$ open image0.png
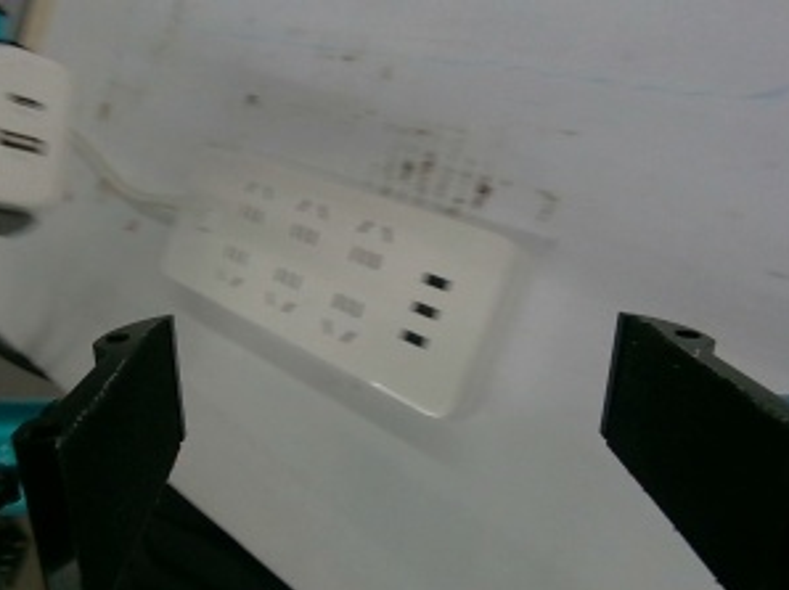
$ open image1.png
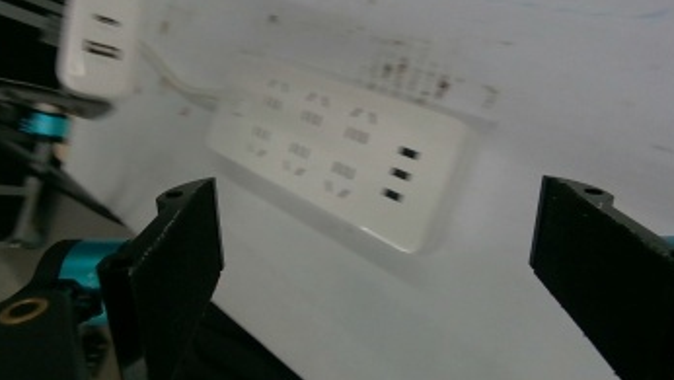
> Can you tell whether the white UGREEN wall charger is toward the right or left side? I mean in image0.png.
left
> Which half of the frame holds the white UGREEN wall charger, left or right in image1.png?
left
